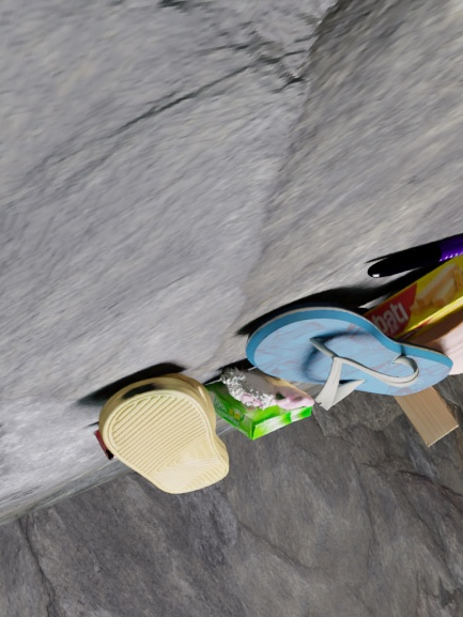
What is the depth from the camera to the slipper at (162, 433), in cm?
97.5
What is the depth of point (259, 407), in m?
1.186
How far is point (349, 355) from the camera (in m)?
0.919
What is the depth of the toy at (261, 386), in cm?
113.8
